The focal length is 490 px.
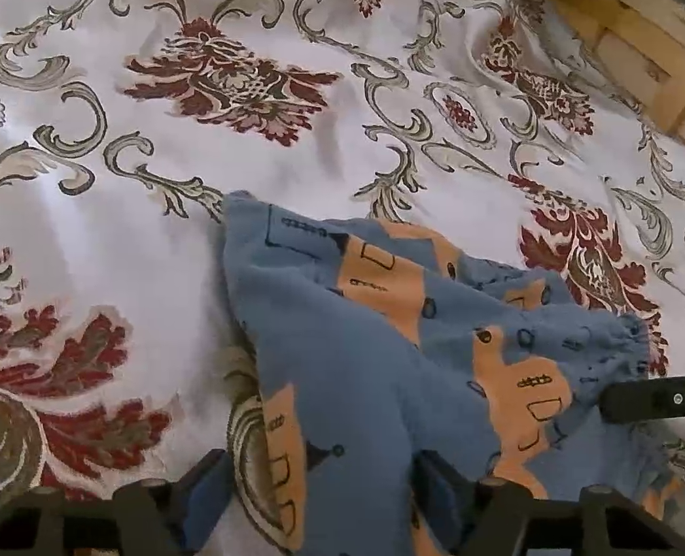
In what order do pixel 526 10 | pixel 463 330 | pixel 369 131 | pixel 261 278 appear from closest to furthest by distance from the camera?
pixel 261 278 → pixel 463 330 → pixel 369 131 → pixel 526 10

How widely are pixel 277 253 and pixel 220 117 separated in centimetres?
14.5

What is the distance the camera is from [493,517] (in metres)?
0.081

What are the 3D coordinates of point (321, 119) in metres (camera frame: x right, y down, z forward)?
(-0.013, -0.110, 0.322)

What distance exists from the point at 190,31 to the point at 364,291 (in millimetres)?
318

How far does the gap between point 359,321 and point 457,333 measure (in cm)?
5.4

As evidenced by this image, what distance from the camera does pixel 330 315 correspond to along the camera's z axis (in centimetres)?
16.7

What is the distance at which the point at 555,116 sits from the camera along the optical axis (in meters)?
0.481

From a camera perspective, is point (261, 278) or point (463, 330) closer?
point (261, 278)

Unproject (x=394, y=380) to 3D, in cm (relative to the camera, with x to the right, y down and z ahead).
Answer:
(1.7, 3.3, 15.3)

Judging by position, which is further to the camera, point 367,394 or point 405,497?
point 367,394

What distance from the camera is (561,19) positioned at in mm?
646

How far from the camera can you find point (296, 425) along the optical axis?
14.6 cm

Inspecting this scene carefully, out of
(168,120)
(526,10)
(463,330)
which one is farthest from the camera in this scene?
(526,10)

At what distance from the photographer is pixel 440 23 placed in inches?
20.04

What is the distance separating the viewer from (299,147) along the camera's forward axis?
11.54 inches

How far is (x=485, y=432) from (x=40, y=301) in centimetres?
17.4

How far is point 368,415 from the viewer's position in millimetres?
144

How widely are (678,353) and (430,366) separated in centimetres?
25.5

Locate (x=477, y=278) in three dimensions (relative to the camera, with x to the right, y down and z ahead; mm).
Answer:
(72, -1, 252)

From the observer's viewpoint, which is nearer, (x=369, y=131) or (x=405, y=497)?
(x=405, y=497)

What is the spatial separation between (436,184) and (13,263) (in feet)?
0.837

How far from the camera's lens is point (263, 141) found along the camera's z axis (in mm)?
285
